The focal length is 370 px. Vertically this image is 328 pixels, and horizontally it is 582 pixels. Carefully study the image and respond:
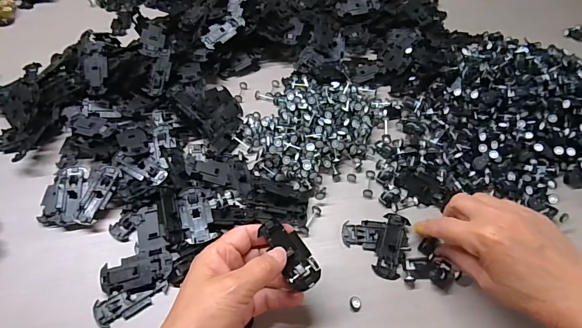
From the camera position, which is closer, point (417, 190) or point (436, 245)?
point (436, 245)

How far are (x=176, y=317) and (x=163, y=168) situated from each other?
19.5 cm

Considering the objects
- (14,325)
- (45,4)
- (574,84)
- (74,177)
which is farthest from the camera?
(45,4)

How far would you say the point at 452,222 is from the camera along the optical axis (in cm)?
32.3

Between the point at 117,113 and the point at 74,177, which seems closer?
the point at 74,177

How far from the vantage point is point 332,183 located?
0.422 m

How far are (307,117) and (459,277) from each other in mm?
229

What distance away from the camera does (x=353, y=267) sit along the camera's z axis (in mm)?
361

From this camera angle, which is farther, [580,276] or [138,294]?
[138,294]

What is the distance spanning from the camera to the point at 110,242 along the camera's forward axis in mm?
376

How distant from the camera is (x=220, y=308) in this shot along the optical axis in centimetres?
25.1

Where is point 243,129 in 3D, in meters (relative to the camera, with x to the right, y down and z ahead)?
(-0.058, -0.042, 0.453)

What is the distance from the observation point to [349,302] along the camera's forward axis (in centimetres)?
33.9

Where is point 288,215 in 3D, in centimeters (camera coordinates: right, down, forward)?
(-0.2, 5.3, 38.5)

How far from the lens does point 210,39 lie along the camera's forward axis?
0.493m

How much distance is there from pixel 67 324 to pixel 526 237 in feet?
1.275

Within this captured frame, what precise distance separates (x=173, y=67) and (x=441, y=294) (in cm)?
39.8

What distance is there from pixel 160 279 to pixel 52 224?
13.9 cm

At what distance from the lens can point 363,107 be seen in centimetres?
46.2

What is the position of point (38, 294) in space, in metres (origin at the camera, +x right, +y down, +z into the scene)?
(-0.234, 0.120, 0.343)

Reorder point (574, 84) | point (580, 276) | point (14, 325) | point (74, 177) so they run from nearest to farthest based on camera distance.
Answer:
point (580, 276) < point (14, 325) < point (74, 177) < point (574, 84)

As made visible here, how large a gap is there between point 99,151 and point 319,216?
0.264m

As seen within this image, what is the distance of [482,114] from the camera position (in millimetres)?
472
